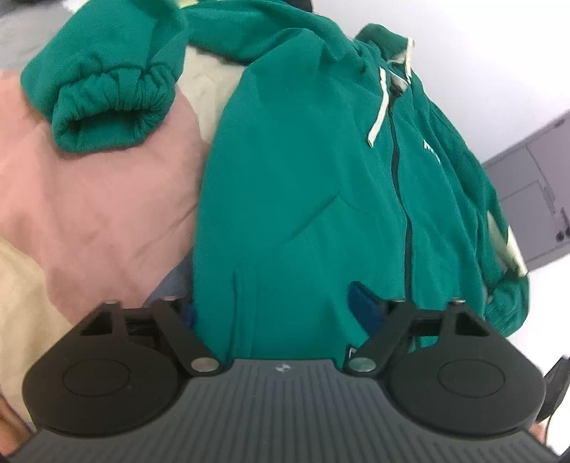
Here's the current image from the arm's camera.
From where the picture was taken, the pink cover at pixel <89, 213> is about 0.121 m away.
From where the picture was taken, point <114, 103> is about 0.127 m away.
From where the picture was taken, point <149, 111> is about 0.149 m away.
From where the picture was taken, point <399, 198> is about 0.317 m away.
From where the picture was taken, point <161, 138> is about 0.168 m away.
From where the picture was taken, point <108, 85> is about 0.119 m away.
